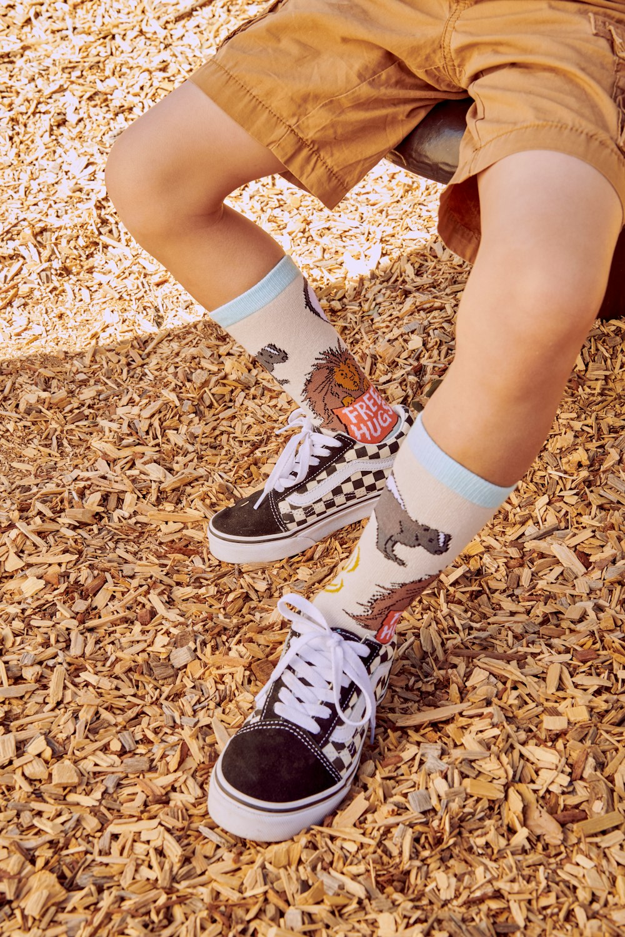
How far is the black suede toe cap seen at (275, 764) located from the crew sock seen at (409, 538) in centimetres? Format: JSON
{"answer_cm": 18.1}
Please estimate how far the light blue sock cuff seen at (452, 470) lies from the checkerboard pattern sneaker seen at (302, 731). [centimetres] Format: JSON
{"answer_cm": 21.9}
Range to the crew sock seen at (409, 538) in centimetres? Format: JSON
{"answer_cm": 81.5}
